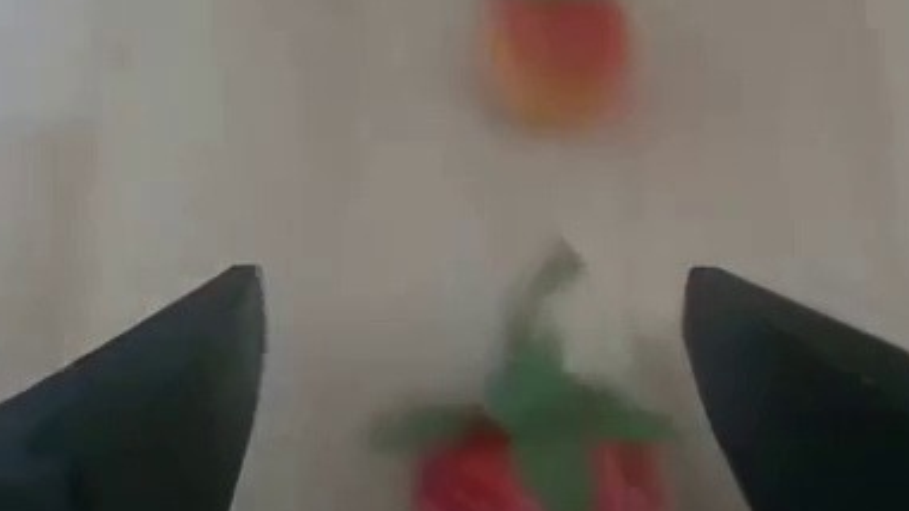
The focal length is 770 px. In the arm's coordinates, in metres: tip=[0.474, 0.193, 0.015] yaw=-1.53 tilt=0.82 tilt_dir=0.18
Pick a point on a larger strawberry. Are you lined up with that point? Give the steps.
Larger strawberry: at (540, 476)
Where the gripper would land if lowered vertically: (488, 348)
Error right in the picture ≈ 0.007 m
Error up in the picture ≈ -0.020 m
Picture right, in the arm's axes = (cos(yaw), sin(yaw)) = (cos(-1.53), sin(-1.53)) = (0.041, -0.999)
Picture up, in the arm's axes = (-sin(yaw), cos(yaw)) = (0.999, 0.041)
Move = error right × picture right + error up × picture up = 0.007 × (0.041, -0.999) + (-0.020) × (0.999, 0.041) = (-0.020, -0.008) m
Target = tip + move = (0.474, 0.193) + (-0.020, -0.008) = (0.454, 0.185) m
Distance to move = √((-0.020)² + (-0.008)²) = 0.022 m
Lined up (within 0.02 m)? 0.022 ≥ 0.02, so no
